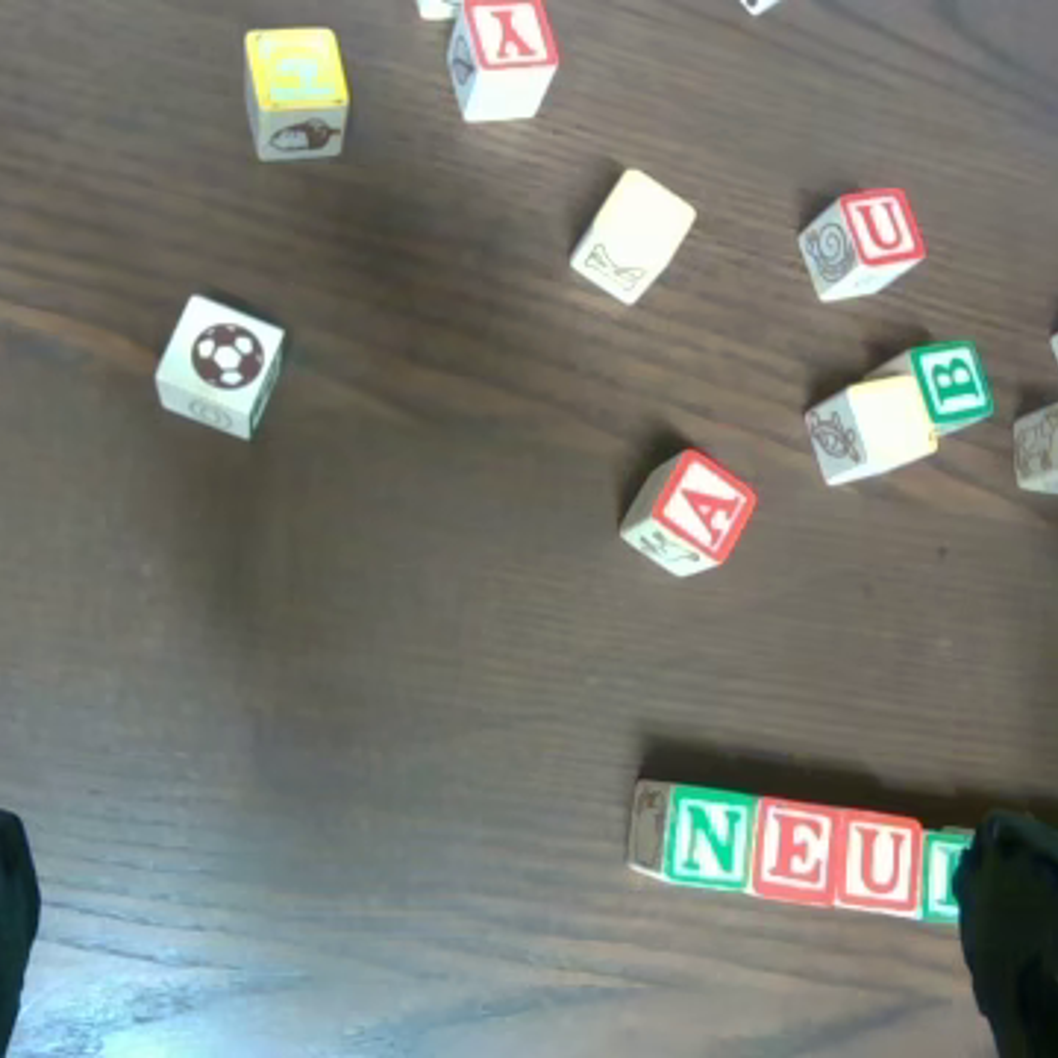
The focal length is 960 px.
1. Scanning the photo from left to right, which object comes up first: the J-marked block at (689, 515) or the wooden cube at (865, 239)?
The J-marked block.
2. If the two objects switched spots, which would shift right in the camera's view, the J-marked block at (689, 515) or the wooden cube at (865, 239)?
The J-marked block.
